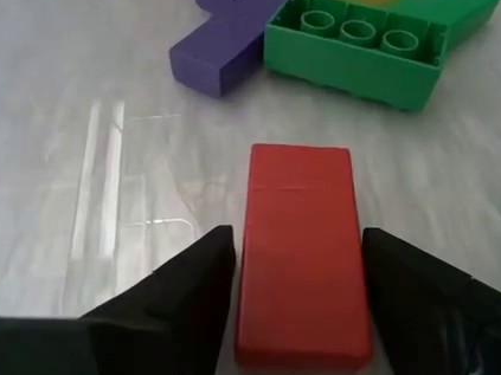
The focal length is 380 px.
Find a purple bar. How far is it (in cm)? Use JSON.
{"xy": [217, 57], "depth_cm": 14.5}
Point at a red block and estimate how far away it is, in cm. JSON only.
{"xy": [303, 329], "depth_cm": 8.5}
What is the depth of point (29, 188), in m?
0.122
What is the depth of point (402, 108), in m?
0.147
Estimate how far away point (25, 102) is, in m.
0.146
